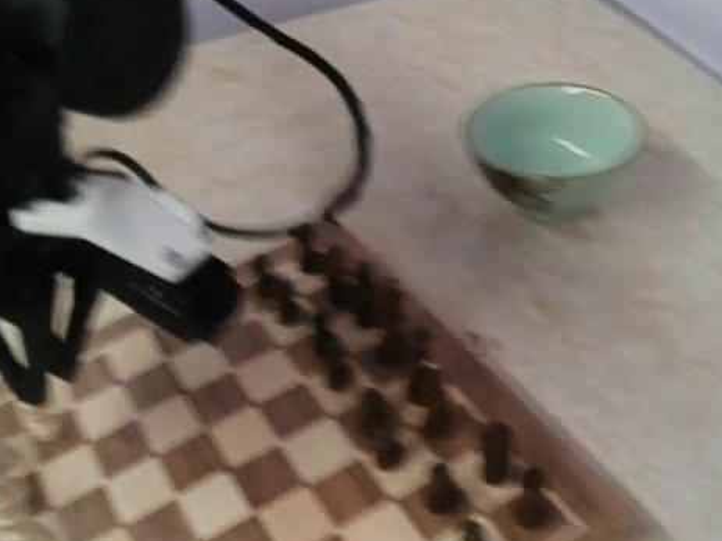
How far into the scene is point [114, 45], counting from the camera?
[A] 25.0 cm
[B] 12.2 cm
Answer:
[A]
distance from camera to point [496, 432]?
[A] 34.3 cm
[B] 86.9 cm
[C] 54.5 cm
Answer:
[A]
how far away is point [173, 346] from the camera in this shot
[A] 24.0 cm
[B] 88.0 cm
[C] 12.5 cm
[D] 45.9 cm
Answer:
[D]
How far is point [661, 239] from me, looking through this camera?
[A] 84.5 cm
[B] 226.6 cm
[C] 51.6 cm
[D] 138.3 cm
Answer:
[C]
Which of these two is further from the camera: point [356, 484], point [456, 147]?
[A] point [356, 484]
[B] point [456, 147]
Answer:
[B]
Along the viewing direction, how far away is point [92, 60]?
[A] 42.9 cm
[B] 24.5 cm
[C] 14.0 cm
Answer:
[B]
